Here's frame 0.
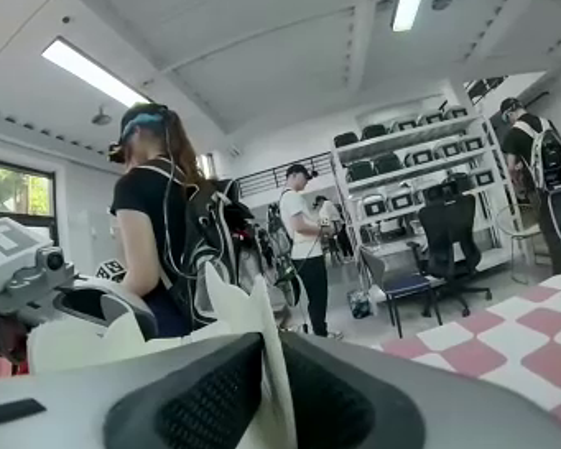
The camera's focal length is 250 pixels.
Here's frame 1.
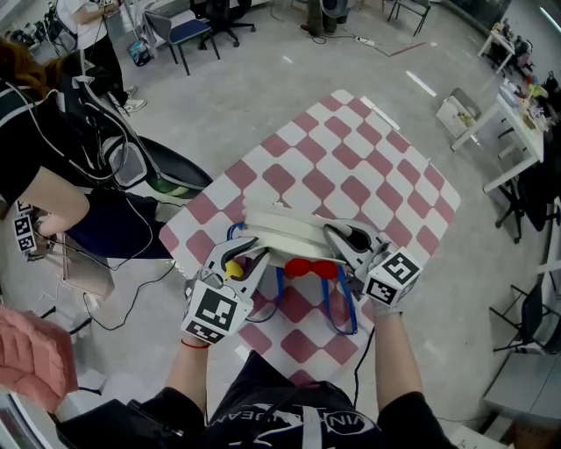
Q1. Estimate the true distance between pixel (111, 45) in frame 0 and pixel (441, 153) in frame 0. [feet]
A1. 11.7 ft

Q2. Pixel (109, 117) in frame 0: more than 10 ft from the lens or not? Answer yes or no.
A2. no

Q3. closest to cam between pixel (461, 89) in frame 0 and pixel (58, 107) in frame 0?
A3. pixel (58, 107) in frame 0

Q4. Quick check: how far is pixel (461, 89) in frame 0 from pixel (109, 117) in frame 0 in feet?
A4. 14.8 ft

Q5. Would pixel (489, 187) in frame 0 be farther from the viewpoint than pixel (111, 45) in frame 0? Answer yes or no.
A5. yes

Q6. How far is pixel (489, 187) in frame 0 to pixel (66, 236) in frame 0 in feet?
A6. 17.4 ft

